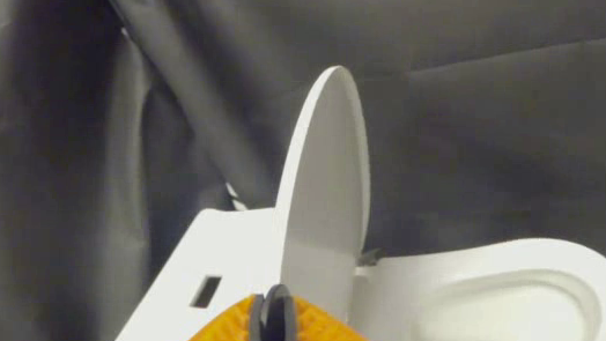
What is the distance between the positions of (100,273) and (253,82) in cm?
35.0

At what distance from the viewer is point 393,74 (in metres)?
0.418

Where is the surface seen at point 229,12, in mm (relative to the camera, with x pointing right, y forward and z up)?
(-88, 409, 220)

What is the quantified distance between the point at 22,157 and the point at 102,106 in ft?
0.429

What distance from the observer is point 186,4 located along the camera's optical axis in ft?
1.327

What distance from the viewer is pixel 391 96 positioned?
17.20 inches

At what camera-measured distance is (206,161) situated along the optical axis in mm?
532

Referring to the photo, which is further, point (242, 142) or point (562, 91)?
point (242, 142)

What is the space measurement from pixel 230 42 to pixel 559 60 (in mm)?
410

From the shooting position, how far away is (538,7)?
1.057 ft

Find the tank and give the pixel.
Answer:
(207, 266)

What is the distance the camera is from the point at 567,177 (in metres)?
0.430

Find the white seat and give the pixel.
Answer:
(601, 302)

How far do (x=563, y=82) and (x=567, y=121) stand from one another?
6.1 cm

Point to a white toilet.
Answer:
(515, 324)

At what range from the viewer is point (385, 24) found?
0.383 meters

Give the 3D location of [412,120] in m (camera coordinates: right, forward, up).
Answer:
(0.137, 0.449, 0.069)

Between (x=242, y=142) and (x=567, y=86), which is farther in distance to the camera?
(x=242, y=142)

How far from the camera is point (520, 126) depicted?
410mm

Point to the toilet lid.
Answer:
(327, 185)
